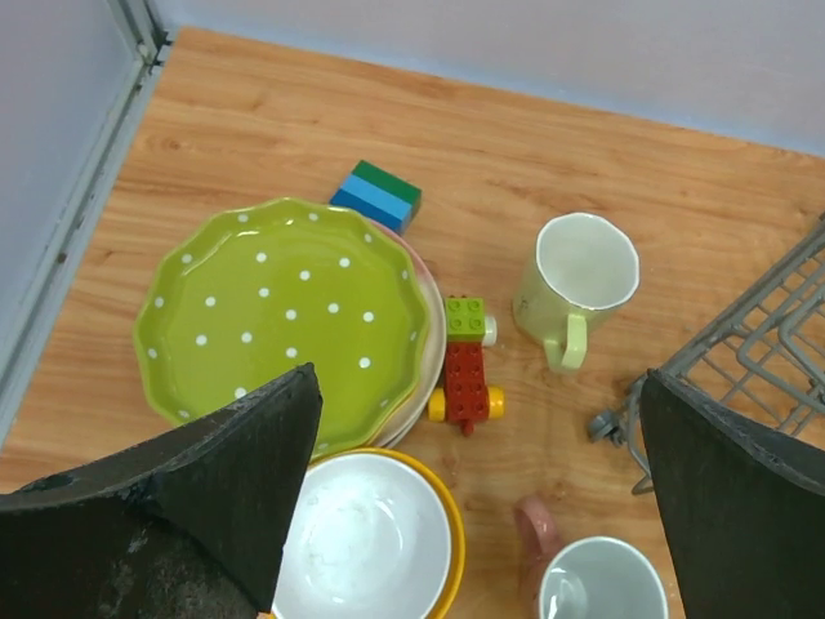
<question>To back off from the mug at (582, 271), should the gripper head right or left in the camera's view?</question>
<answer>Left</answer>
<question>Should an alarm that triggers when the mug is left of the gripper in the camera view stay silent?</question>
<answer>Yes</answer>
